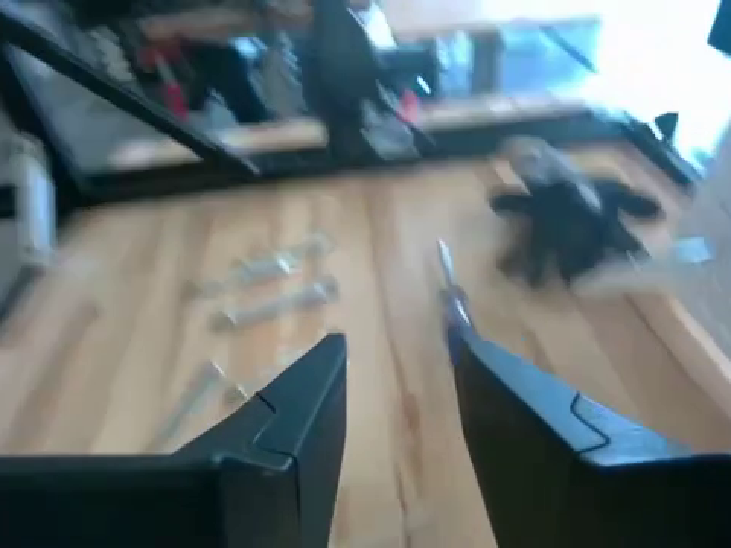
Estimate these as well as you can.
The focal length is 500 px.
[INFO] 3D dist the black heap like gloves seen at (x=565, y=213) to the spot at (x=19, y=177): 606 millimetres
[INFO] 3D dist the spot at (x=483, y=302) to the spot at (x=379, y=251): 125 millimetres
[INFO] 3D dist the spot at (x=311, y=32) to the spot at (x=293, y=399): 547 millimetres
